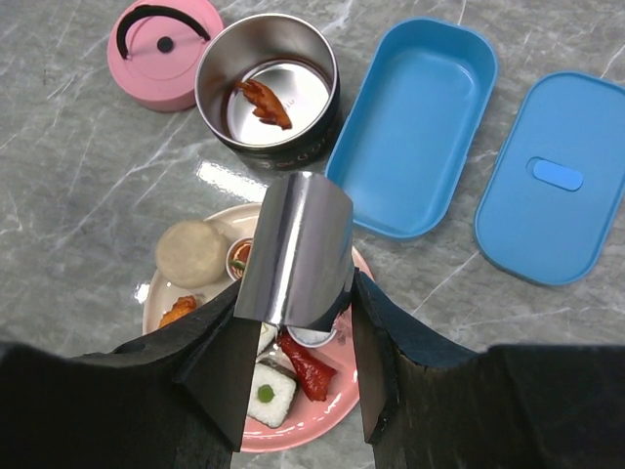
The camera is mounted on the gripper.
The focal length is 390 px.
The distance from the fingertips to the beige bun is 0.193 metres.
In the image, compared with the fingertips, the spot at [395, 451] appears lower.
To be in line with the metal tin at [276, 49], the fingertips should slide 0.036 metres to the left.
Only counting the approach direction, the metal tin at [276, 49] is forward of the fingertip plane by 0.273 metres.
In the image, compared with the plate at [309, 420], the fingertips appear higher.
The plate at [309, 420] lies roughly 0.217 metres from the fingertips.
